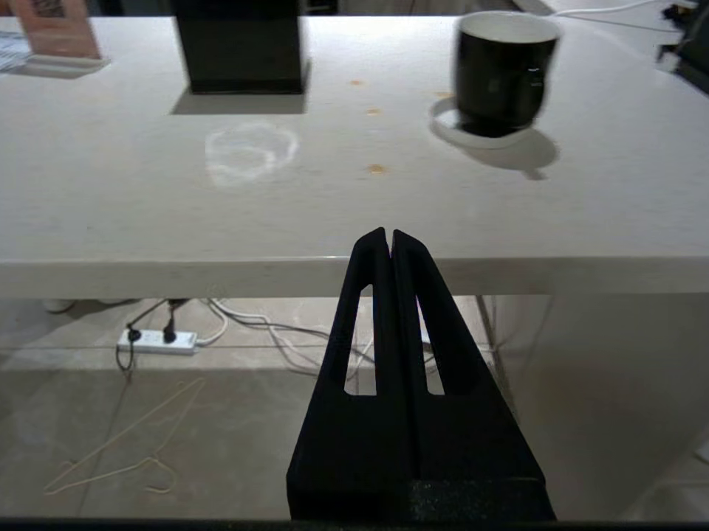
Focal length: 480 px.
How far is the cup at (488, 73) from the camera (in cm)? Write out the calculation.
Physical size ≈ 8.0 cm
Opposite edges: (454, 70), (546, 79)
Size in pixels = √((546 - 454)² + (79 - 70)²) = 92 px
Depth = focal length · physical size / size in pixels = 480 · 8.0 / 92 = 41.7 cm
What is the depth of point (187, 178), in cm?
42.0
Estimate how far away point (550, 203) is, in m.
0.389
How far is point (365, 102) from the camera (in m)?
0.533
